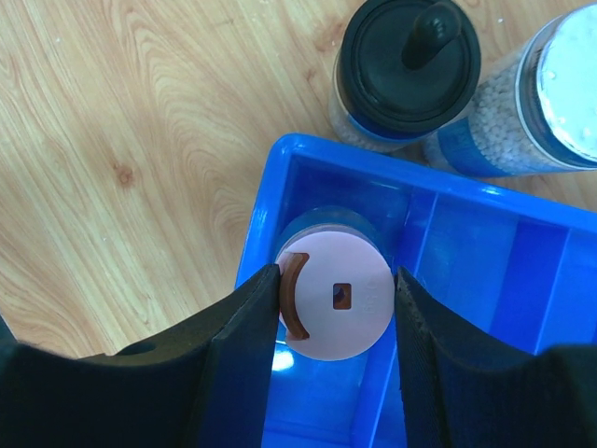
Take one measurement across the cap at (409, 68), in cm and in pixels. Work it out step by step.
Actual size: about 6.1 cm
Opposite edges: (338, 68), (479, 68)
Size in pixels = 479 - 338 = 141 px
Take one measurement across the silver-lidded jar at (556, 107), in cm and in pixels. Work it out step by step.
Actual size: about 5.1 cm
Opposite edges: (536, 35), (575, 170)
Size in pixels = sqrt((575 - 536)^2 + (170 - 35)^2) = 141 px
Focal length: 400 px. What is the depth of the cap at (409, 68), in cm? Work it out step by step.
Depth = focal length * actual size / size in pixels = 400 * 6.1 / 141 = 17.3 cm
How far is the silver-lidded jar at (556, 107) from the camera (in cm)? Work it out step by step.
Depth = focal length * actual size / size in pixels = 400 * 5.1 / 141 = 14.5 cm
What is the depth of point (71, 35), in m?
0.257
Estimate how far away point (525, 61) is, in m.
0.144
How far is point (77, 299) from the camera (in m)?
0.270
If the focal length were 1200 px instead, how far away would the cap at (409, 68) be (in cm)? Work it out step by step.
Depth = focal length * actual size / size in pixels = 1200 * 6.1 / 141 = 51.9 cm
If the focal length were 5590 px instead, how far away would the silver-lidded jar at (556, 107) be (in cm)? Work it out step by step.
Depth = focal length * actual size / size in pixels = 5590 * 5.1 / 141 = 202.2 cm
